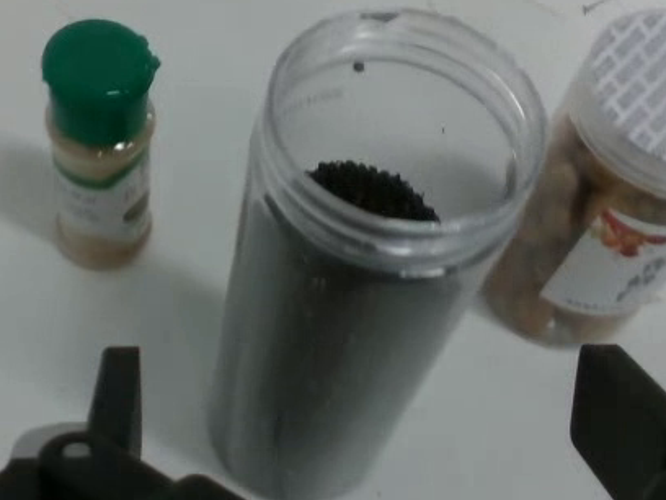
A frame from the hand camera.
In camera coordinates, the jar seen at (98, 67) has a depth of 31.6 centimeters.
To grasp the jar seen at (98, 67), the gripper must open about 3.3 centimeters.
